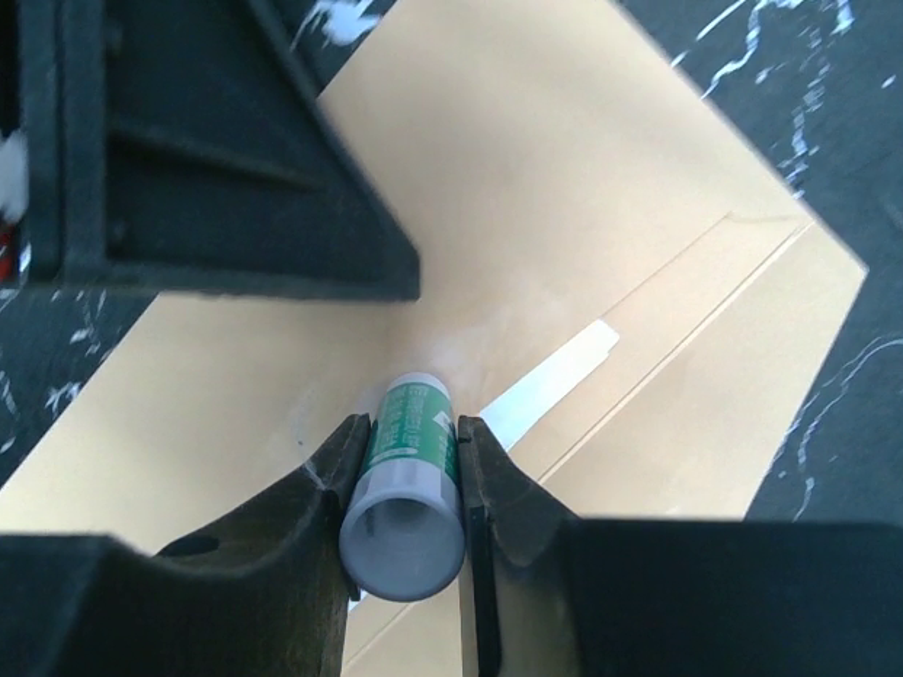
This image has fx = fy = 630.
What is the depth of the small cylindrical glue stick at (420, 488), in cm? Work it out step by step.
Real size ≈ 1.7 cm
Endpoints: (354, 488), (457, 488)
Size in the image = 457 − 354 = 103 px
Depth = focal length × real size ÷ size in the image = 630 × 1.7 ÷ 103 = 10.4 cm
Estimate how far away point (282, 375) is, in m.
0.17
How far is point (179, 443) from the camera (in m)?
0.17
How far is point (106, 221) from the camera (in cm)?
9.8
